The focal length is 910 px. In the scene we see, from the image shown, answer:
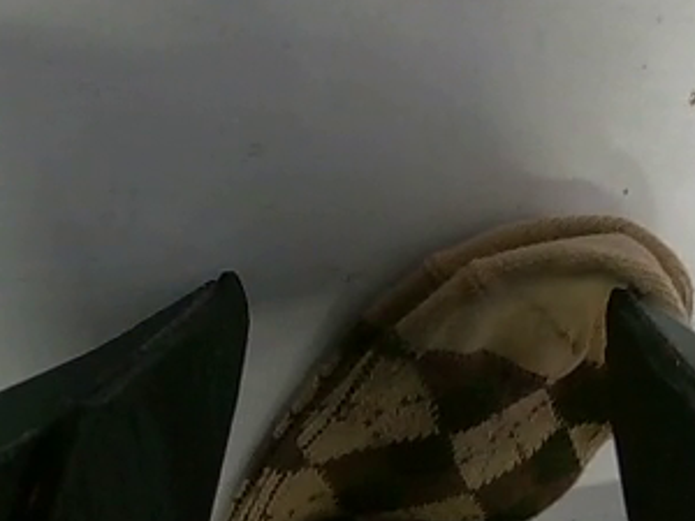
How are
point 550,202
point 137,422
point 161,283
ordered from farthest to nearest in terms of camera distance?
point 550,202 → point 161,283 → point 137,422

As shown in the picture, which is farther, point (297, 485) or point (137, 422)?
point (297, 485)

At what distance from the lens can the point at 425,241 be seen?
6.55 inches

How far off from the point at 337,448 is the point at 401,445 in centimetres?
1.2

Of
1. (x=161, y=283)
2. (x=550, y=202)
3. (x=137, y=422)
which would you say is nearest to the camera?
(x=137, y=422)

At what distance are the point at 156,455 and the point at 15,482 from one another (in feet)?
0.116

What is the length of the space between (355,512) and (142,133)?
0.085 m

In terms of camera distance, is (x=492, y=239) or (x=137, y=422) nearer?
(x=137, y=422)

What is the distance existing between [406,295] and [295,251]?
0.076 ft

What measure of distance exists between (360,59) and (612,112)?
54 millimetres

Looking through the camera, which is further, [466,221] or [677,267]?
[677,267]

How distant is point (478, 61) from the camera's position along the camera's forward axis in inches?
5.80

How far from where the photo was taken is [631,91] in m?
0.164

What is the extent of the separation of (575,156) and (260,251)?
6.2cm

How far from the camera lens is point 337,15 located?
13.4 centimetres

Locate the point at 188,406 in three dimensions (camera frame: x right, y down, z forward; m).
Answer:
(-0.021, 0.020, 0.128)

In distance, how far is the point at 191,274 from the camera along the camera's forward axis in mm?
152

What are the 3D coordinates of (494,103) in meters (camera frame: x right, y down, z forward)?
(0.026, -0.027, 0.154)

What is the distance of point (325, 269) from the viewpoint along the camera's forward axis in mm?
161

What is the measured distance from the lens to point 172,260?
149 mm

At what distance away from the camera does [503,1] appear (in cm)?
14.2

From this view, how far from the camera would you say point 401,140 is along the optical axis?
0.496ft

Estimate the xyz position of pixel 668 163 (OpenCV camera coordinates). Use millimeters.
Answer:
(66, -20, 178)
